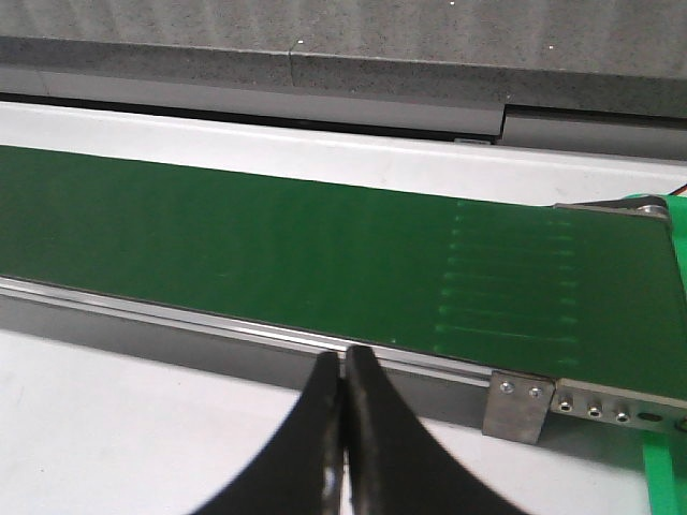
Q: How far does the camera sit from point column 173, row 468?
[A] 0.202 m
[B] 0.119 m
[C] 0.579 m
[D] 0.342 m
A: D
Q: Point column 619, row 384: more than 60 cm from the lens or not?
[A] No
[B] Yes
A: A
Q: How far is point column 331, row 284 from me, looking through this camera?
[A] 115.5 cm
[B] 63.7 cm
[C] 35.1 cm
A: C
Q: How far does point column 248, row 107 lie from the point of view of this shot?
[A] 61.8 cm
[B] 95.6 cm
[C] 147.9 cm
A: A
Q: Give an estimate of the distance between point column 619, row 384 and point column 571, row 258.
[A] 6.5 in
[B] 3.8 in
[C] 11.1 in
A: B
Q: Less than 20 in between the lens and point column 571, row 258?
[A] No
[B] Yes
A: B
